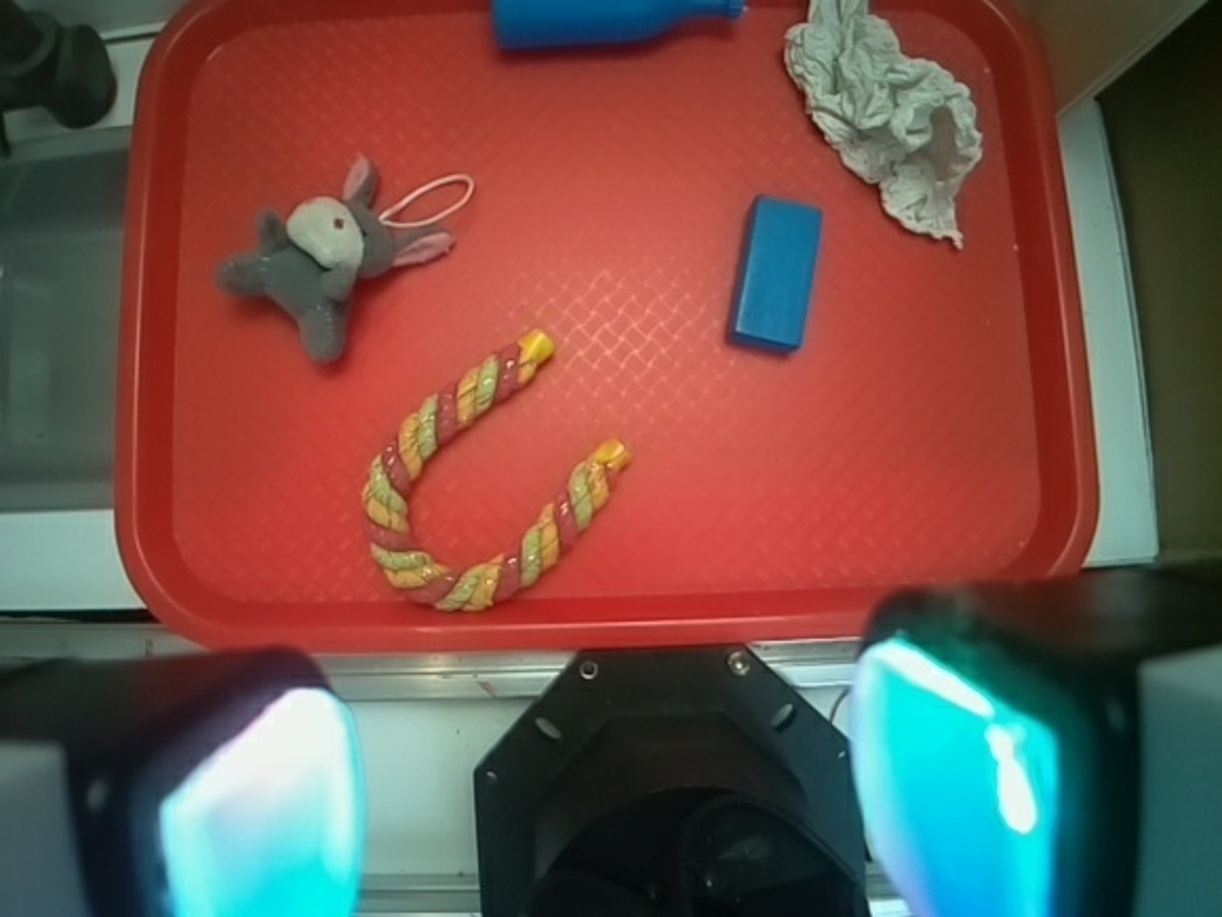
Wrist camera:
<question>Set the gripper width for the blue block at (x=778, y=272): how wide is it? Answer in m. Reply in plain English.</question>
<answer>The width of the blue block at (x=778, y=272) is 0.032 meters.</answer>
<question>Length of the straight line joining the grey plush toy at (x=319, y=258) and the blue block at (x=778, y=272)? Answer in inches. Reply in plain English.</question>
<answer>The distance from the grey plush toy at (x=319, y=258) to the blue block at (x=778, y=272) is 7.0 inches.</answer>
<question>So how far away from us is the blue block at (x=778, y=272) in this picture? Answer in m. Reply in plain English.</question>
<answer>The blue block at (x=778, y=272) has a depth from the camera of 0.279 meters.</answer>
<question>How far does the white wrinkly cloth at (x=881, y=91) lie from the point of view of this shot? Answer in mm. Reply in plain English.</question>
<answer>The range from the camera to the white wrinkly cloth at (x=881, y=91) is 287 millimeters.</answer>
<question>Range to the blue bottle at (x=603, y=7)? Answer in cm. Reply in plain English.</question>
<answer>The blue bottle at (x=603, y=7) appears at a camera distance of 28.2 centimeters.</answer>
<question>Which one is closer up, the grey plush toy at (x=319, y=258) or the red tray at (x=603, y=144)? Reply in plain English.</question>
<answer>Between the grey plush toy at (x=319, y=258) and the red tray at (x=603, y=144), the one that comes first in depth is the grey plush toy.</answer>
